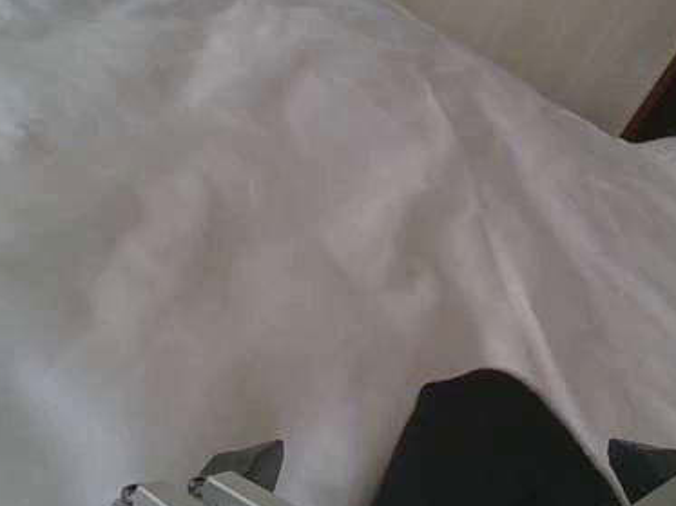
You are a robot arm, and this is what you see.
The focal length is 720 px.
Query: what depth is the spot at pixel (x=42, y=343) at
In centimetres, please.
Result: 22.2 centimetres
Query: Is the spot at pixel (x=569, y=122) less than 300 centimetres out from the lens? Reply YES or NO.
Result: YES
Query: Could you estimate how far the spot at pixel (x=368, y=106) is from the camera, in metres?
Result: 0.598 metres
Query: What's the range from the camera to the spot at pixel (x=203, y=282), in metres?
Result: 0.288 metres
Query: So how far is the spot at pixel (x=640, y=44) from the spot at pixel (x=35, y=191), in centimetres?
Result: 347.5 centimetres
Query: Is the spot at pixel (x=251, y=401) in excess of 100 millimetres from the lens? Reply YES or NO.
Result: YES
